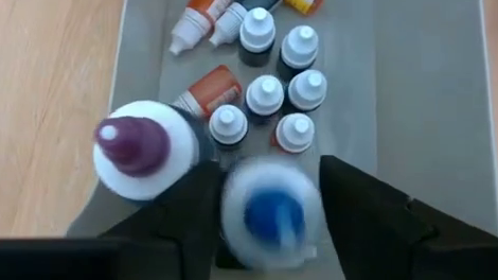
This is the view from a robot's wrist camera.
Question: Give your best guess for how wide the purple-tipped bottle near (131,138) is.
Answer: 1.9 centimetres

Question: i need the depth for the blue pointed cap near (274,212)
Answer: 9.1 centimetres

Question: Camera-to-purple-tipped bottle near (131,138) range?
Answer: 8.8 centimetres

